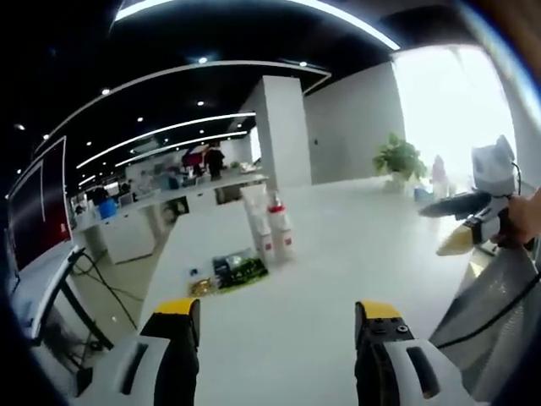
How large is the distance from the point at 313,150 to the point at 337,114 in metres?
1.014

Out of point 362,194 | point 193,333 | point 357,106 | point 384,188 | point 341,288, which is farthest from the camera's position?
point 357,106

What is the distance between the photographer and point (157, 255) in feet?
6.961

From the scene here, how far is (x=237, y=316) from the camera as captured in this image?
0.274 meters

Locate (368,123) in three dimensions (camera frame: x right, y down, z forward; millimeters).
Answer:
(1359, -1472, 2168)

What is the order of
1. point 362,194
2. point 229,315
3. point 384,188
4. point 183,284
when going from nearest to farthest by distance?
1. point 229,315
2. point 183,284
3. point 362,194
4. point 384,188

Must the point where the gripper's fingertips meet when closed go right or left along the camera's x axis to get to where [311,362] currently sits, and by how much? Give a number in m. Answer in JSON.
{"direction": "right", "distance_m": 0.045}

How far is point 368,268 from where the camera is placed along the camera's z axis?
346mm

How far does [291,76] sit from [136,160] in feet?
15.996

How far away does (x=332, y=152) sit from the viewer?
9.978 feet

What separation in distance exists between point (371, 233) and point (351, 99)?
111.93 inches

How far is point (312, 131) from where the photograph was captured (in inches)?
131.73

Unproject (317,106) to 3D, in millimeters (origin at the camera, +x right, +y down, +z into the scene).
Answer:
(759, -2264, 2971)

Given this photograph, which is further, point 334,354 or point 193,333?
point 334,354

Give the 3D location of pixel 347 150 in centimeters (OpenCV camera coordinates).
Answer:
(116.7, -117.8, 272.1)

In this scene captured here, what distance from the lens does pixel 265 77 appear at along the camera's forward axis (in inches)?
85.36

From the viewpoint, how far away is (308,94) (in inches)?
121.02

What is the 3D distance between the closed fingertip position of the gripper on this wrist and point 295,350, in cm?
15.4

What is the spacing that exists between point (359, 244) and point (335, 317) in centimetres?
25.8

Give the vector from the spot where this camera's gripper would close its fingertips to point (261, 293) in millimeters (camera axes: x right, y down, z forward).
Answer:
(-32, 91, 204)

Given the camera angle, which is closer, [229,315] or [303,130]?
[229,315]

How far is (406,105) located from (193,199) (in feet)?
10.252

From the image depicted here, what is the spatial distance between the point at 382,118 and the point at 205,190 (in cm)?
268.9

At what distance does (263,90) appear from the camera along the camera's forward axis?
230.3cm

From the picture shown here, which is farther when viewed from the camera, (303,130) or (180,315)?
(303,130)

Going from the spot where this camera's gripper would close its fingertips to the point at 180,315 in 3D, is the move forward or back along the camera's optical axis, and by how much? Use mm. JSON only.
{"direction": "back", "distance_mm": 44}

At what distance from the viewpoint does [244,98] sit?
3398 millimetres
